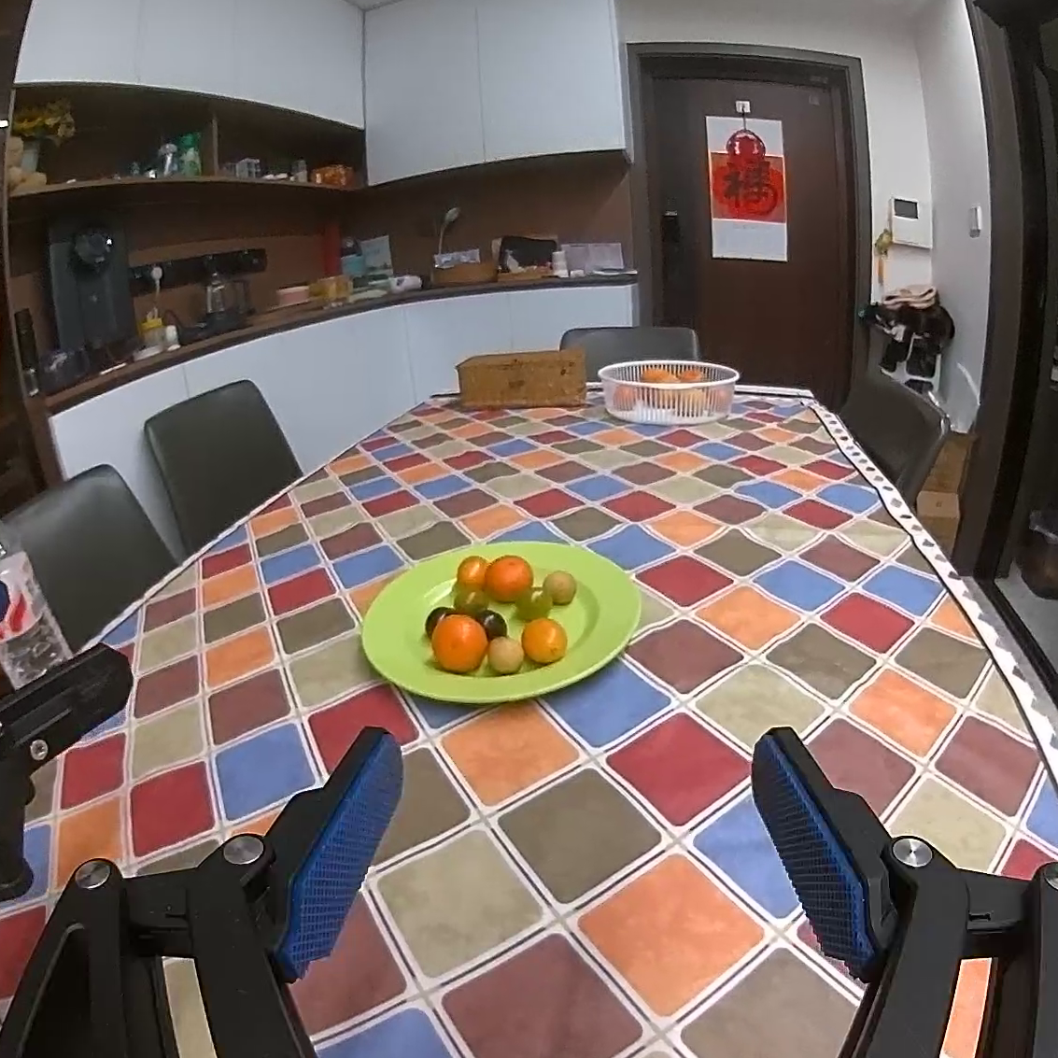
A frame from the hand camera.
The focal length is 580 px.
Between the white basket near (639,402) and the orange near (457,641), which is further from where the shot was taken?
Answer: Probably the white basket.
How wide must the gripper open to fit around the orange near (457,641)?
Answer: Just about 4.0cm.
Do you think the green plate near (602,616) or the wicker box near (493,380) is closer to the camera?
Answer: The green plate, by the look of it.
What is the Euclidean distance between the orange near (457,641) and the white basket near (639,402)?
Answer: roughly 67.5cm
